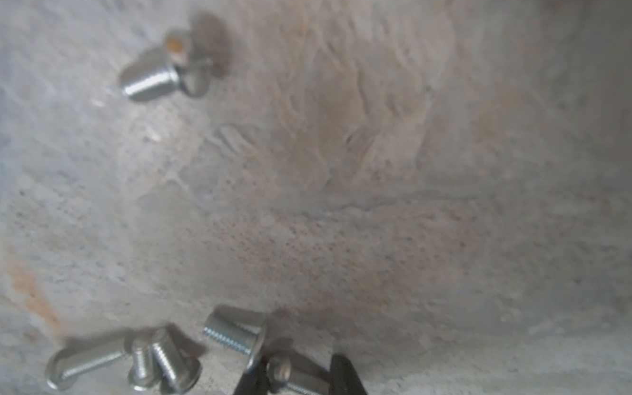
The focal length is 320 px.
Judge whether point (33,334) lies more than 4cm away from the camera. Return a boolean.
True
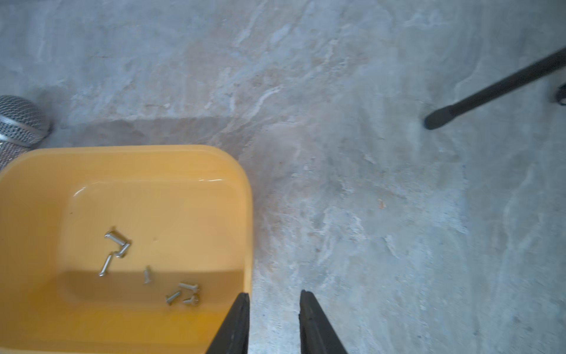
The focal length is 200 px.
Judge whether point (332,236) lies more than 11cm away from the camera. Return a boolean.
True
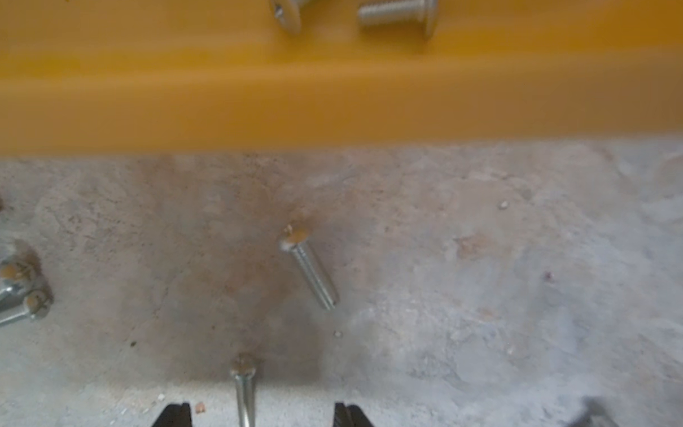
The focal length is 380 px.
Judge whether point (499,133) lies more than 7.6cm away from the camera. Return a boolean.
True
